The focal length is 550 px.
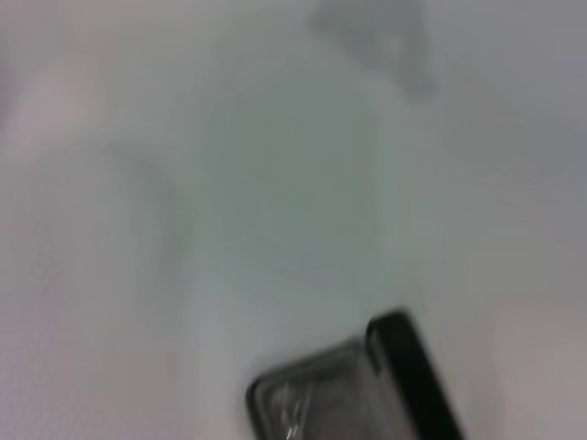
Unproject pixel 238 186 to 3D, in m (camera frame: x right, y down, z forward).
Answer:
(-0.032, -0.018, 0.292)

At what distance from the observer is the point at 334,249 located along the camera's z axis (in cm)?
28.7

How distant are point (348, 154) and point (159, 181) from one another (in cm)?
10.4

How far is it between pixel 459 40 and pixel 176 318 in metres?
0.247

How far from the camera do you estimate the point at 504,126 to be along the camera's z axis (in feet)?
1.115

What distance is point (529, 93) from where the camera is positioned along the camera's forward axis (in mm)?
355

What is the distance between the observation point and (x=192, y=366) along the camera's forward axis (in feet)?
0.847

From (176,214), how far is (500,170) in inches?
7.36

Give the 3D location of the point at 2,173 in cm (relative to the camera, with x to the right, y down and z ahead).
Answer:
(-14.5, -2.3, 27.3)

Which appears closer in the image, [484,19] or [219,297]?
[219,297]

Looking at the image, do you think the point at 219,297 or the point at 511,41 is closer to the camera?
the point at 219,297

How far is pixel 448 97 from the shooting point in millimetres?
339

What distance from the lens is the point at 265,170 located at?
0.976ft

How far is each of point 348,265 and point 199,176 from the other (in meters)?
0.090

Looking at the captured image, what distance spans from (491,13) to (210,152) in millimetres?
218

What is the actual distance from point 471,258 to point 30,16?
269 mm

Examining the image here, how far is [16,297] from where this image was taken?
0.838 feet

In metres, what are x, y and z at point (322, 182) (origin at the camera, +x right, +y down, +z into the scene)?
(0.012, -0.021, 0.301)

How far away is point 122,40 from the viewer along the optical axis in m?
0.306

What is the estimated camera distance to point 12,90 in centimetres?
28.6
